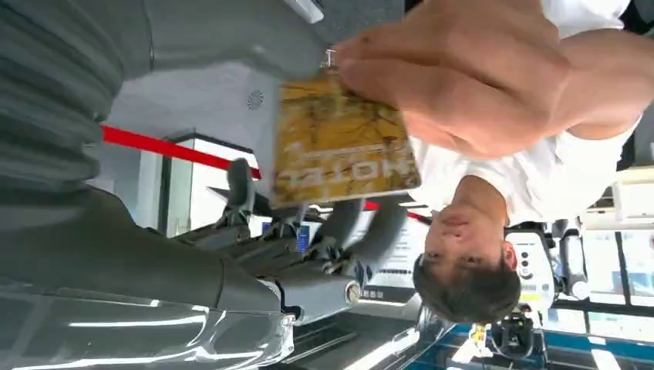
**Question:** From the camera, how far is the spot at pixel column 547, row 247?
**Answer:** About 1607 mm

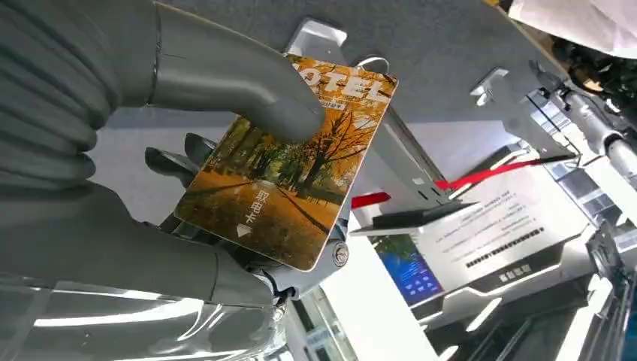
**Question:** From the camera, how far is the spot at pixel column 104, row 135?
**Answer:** About 1447 mm

